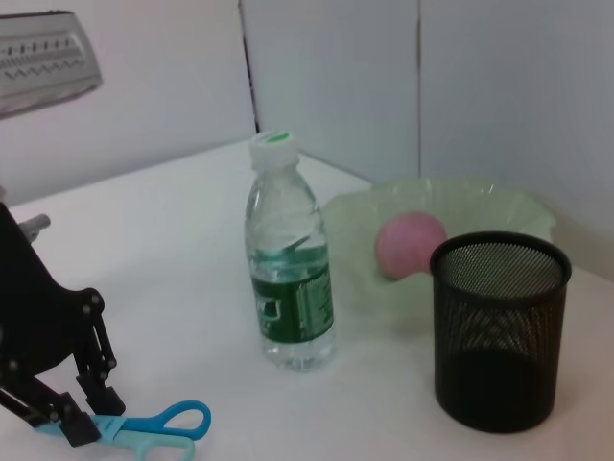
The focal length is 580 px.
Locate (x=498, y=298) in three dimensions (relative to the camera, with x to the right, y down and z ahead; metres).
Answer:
(0.104, 0.037, 0.329)

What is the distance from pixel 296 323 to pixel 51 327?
16.4 cm

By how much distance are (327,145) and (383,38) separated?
20.9 cm

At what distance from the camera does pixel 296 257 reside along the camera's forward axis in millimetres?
403

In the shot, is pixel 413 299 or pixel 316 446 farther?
pixel 413 299

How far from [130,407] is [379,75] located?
45.0 cm

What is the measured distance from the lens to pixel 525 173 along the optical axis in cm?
54.8

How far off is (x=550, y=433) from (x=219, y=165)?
0.638 meters

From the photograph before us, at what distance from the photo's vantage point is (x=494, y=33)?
52.4 cm

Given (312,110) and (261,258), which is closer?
(261,258)

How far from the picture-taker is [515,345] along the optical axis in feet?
1.128

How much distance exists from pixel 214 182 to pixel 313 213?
1.483 feet

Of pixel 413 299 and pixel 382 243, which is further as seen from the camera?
pixel 382 243

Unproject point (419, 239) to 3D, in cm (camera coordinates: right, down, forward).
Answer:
(9.3, 0.7, 51.0)

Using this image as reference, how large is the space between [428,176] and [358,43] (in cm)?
17.9

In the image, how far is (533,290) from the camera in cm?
38.4

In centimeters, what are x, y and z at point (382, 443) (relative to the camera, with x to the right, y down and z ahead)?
(4.5, 13.7, 37.9)

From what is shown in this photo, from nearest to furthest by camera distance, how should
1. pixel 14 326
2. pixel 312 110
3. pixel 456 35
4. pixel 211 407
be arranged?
pixel 14 326 < pixel 211 407 < pixel 456 35 < pixel 312 110

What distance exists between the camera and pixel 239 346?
0.486 m

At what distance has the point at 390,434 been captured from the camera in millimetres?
385

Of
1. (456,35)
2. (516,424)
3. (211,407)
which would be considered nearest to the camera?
(516,424)

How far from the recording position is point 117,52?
83.5 centimetres

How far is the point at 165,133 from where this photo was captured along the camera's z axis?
3.014 ft
